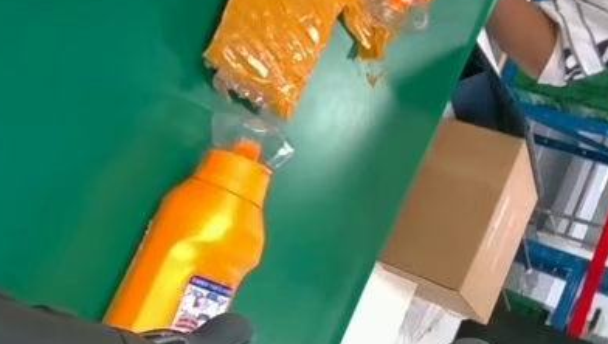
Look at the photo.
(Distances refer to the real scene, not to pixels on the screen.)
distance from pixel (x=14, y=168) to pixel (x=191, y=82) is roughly 0.140 m
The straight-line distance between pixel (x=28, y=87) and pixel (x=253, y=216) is 0.170 m.
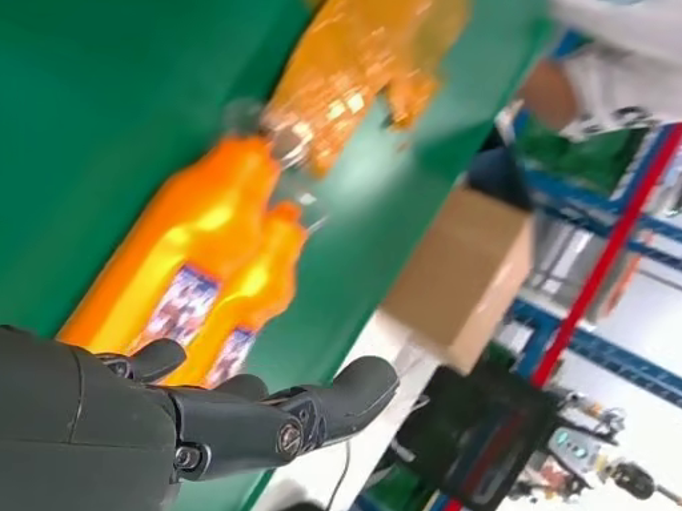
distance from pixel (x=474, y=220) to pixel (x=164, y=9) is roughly 0.593 m
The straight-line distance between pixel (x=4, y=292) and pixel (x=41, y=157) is 0.083 m.
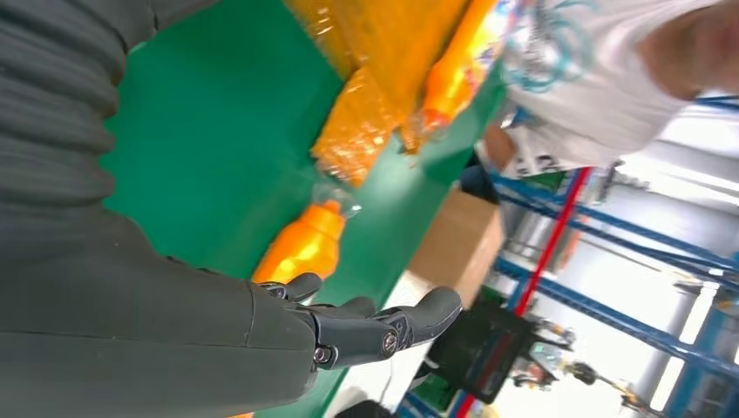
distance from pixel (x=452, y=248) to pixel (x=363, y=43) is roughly 0.496 m
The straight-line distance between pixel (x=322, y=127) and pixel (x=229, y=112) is 0.127 m.
